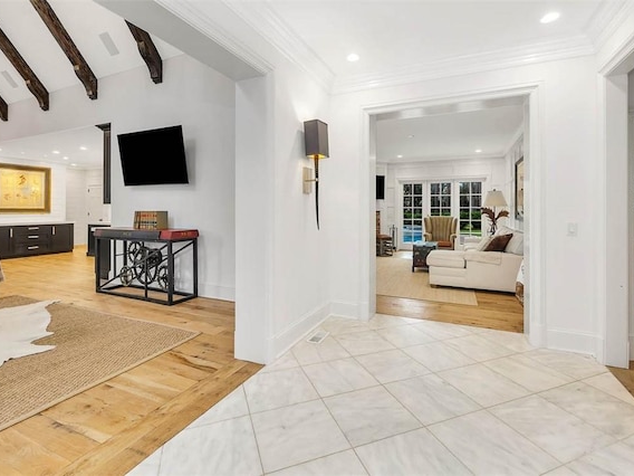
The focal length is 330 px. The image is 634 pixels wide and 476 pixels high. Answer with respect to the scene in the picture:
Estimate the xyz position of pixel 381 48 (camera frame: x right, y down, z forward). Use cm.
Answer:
(55, -162, 280)

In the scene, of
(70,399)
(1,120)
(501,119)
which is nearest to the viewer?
(70,399)

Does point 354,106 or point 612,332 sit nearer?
point 612,332

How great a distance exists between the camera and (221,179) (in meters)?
4.25

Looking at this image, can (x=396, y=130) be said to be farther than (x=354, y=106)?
Yes

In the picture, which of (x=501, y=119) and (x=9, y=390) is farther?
(x=501, y=119)

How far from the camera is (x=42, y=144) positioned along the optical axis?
6934 mm

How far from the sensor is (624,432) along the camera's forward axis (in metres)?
1.62

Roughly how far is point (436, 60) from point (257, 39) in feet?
5.52

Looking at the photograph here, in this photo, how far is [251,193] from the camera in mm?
2470

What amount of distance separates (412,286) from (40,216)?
31.4 feet

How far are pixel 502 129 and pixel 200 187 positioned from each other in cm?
546

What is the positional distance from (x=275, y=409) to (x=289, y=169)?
176cm

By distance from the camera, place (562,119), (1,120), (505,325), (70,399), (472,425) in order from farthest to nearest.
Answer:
(1,120), (505,325), (562,119), (70,399), (472,425)

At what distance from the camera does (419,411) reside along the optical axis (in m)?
1.83

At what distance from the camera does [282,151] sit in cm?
261

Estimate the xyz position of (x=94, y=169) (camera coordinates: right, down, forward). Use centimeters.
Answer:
(-691, -213, 1036)

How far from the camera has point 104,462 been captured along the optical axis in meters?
1.49

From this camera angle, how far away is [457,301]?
166 inches

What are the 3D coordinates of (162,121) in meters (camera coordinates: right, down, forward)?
(-2.11, -1.60, 4.55)

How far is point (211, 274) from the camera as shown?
4.40m

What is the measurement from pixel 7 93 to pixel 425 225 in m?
9.22

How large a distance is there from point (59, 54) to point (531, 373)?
24.0 ft
